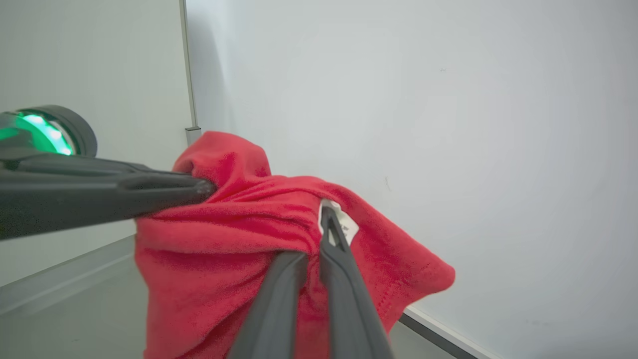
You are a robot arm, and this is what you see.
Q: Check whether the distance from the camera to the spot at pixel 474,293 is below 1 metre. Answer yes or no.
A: yes
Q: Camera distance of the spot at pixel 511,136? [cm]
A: approximately 39.4 centimetres
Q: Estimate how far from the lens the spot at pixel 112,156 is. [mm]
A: approximately 598 millimetres
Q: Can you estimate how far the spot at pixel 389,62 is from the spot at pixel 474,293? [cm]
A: approximately 52.4 centimetres
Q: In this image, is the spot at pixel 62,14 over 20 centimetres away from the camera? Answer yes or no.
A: yes
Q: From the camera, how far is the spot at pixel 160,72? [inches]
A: approximately 24.4 inches
